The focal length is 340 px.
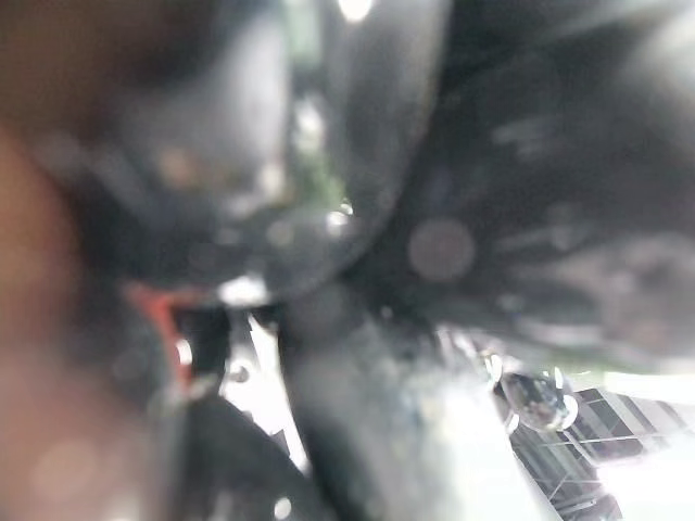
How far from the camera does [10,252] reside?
1.94 inches

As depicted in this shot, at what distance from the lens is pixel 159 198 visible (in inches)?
2.49

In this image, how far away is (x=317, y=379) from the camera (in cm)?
8.5

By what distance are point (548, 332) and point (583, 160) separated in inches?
1.39

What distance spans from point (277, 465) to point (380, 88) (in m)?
0.075

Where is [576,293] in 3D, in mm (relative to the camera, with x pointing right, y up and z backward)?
(43, -3, -67)

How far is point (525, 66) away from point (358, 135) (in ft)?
0.126

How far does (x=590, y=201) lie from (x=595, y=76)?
2.3 centimetres

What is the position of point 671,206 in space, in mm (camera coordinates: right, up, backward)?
(58, 13, -62)

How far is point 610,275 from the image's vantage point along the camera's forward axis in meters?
0.063

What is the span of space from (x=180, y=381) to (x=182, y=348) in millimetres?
14

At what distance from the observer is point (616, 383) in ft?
0.217

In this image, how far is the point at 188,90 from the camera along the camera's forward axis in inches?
1.95

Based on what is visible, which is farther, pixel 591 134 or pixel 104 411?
pixel 591 134

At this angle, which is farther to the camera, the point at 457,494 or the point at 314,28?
the point at 457,494

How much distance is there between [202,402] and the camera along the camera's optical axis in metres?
0.077

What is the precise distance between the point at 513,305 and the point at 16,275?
0.088 m

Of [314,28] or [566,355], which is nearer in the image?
[314,28]

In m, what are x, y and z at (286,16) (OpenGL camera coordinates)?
(-0.009, 0.034, -0.043)

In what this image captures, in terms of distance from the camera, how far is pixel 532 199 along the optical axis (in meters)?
0.071

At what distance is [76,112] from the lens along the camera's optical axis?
5.5cm
